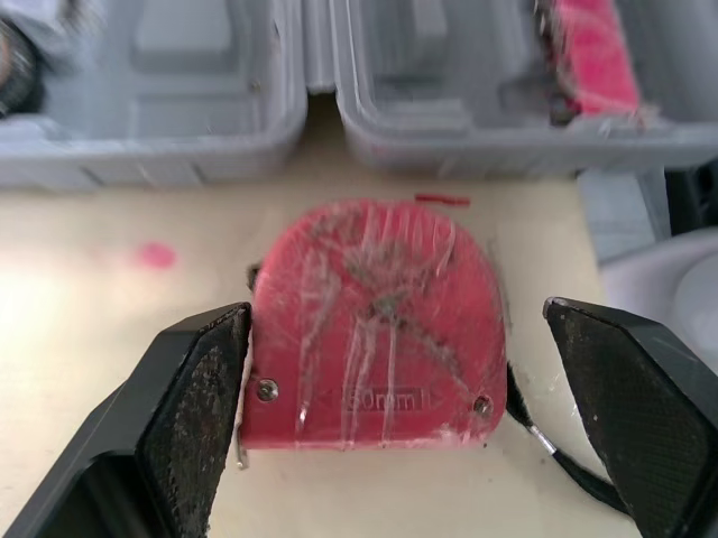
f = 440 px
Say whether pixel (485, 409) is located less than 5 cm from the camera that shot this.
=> no
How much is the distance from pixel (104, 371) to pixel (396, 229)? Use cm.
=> Straight line: 7.5 cm.
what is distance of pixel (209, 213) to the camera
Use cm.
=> Roughly 11.5 cm.
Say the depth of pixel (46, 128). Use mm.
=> Estimated at 103 mm.
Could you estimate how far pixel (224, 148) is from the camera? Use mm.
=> Estimated at 101 mm.
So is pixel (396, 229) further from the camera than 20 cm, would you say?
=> no
